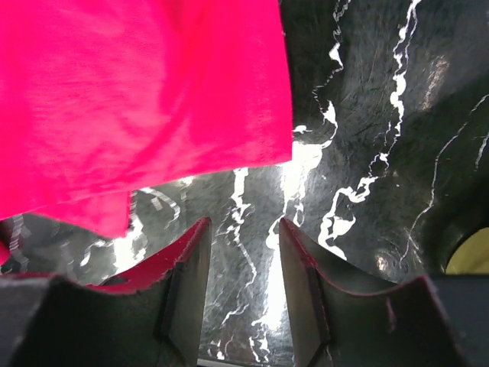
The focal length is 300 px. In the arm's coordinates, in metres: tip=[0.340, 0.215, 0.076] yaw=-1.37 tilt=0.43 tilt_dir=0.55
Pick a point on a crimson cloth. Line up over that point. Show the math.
Crimson cloth: pixel (127, 95)
Where the gripper would land: (259, 171)
Error right in the picture ≈ -0.083 m
Error up in the picture ≈ 0.052 m
Picture right, in the arm's axes = (cos(yaw), sin(yaw)) = (cos(-1.37), sin(-1.37)) = (0.199, -0.980)
Picture up, in the arm's axes = (-sin(yaw), cos(yaw)) = (0.980, 0.199)
Move = error right × picture right + error up × picture up = -0.083 × (0.199, -0.980) + 0.052 × (0.980, 0.199) = (0.034, 0.092) m
New position = tip + move = (0.340, 0.215) + (0.034, 0.092) = (0.374, 0.307) m
Length of the move = √(0.034² + 0.092²) = 0.098 m
Already lined up (within 0.02 m)? 0.098 ≥ 0.02, so no
